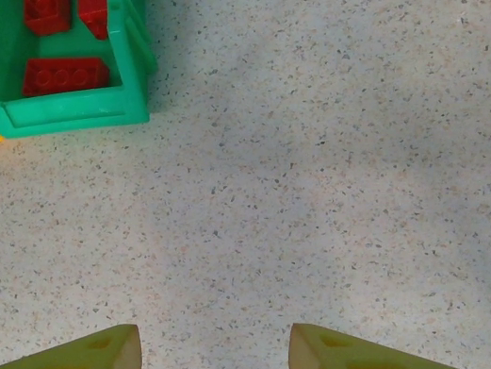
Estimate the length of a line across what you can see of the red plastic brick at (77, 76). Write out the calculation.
Real size ~ 6.8 cm
Opposite edges: (24, 77), (108, 76)
Size in pixels = sqrt((108 - 24)**2 + (77 - 76)**2) = 84 px
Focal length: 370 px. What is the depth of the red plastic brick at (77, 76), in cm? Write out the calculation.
Distance = focal length * real size / size in pixels = 370 * 6.8 / 84 = 30.0 cm
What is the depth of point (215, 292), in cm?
26.8
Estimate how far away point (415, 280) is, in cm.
24.4
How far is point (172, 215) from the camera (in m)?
0.283
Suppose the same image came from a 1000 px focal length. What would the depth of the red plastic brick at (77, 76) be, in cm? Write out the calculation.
Distance = focal length * real size / size in pixels = 1000 * 6.8 / 84 = 81.0 cm
